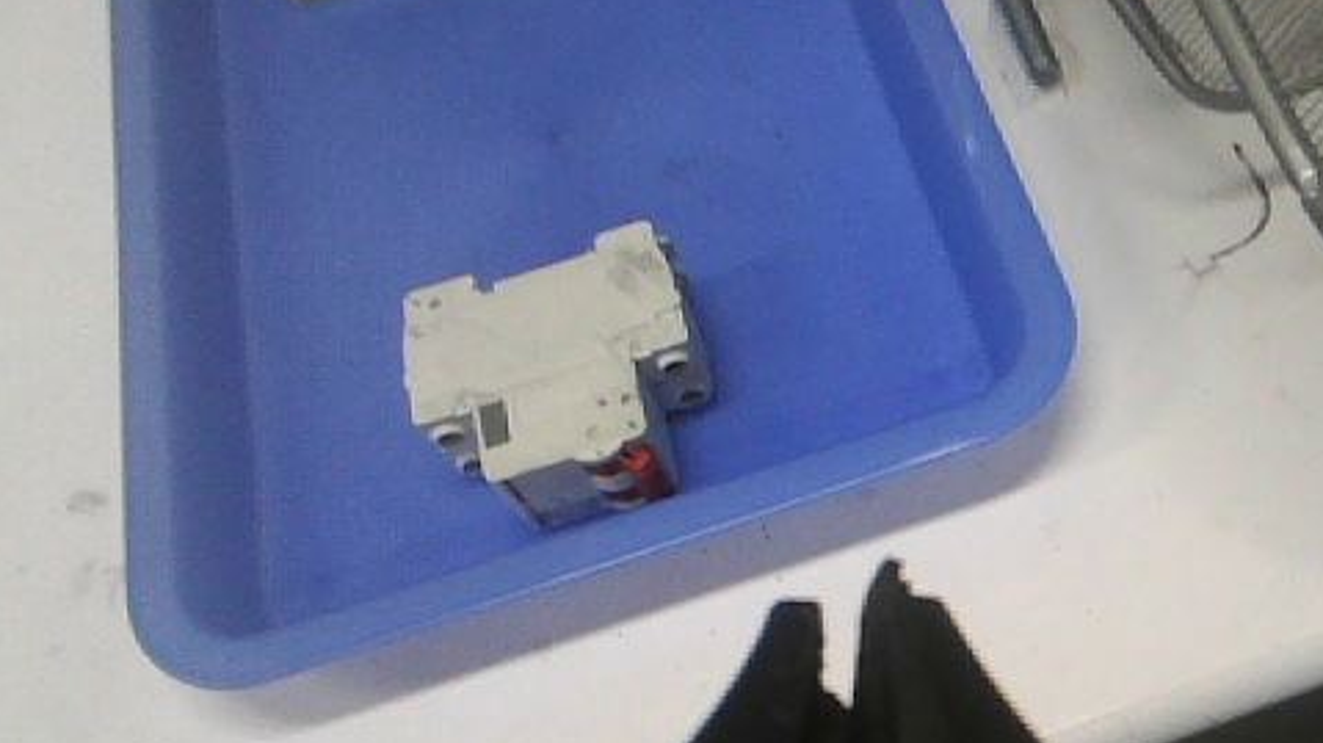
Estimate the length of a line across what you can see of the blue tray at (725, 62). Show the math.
Real size: about 25.8 cm
Edges: (123, 293), (960, 45)
Apparent size = sqrt((960 - 123)^2 + (293 - 45)^2) = 873 px
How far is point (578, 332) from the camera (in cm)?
36.3
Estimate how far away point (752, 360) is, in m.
0.40
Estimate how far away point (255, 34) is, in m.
0.49
